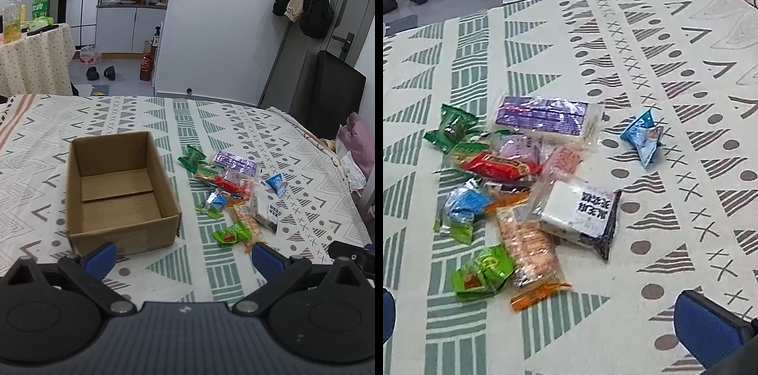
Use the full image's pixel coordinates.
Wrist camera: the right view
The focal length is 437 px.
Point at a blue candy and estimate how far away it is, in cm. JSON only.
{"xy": [644, 135], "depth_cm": 42.0}
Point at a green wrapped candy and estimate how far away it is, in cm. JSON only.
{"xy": [483, 272], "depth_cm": 34.6}
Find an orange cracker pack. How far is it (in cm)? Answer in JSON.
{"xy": [530, 254], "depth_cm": 35.3}
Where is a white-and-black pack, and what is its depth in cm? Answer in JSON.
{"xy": [579, 216], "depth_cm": 35.9}
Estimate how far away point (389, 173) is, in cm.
49.5
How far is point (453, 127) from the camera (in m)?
0.492
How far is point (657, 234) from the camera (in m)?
0.361
